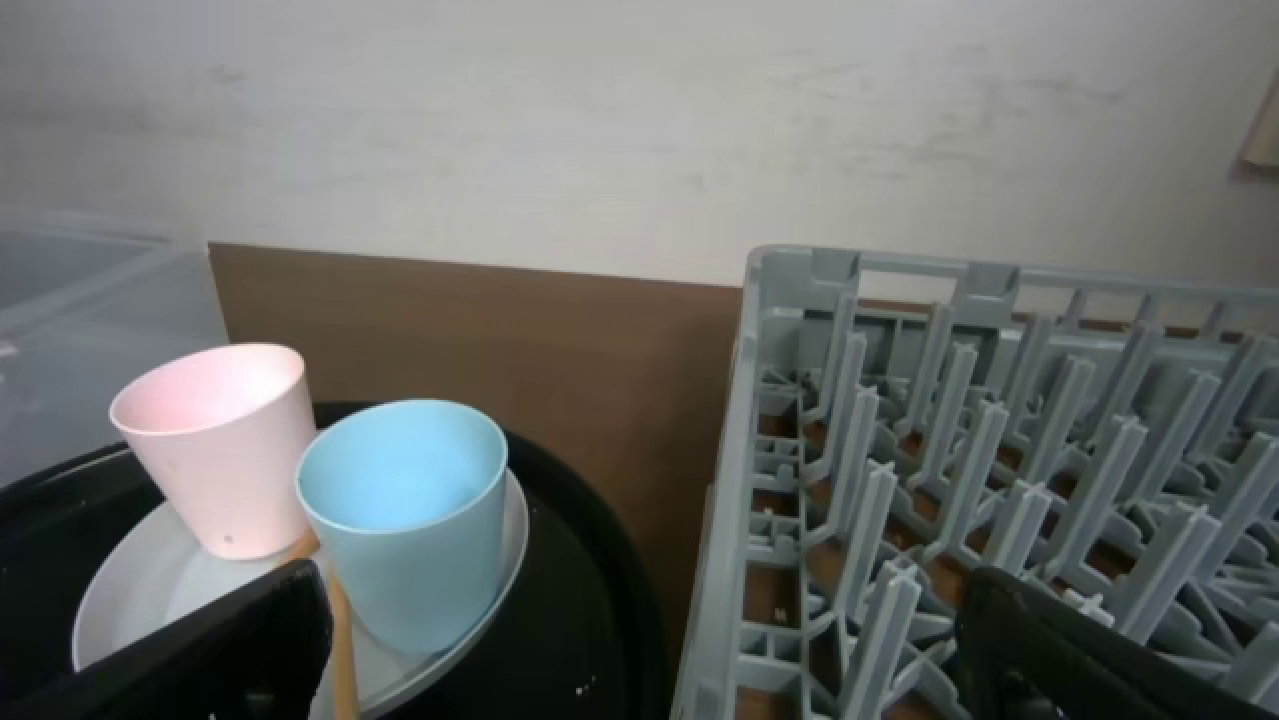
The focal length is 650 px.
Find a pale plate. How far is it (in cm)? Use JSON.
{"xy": [162, 579], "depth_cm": 29.4}
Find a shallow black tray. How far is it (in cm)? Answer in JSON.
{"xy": [566, 661], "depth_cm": 26.8}
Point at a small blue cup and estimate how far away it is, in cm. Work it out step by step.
Position in the image: (402, 471)
Edge pixels: (372, 409), (477, 620)
Apparent size = sqrt((477 - 372)^2 + (620 - 409)^2) = 236 px
Real size ≈ 9.5 cm
Depth = focal length * real size / apparent size = 650 * 9.5 / 236 = 26.2 cm
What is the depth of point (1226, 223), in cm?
52.3
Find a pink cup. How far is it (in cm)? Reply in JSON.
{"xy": [202, 431], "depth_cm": 25.8}
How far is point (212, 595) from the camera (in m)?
0.293
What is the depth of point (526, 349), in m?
0.514
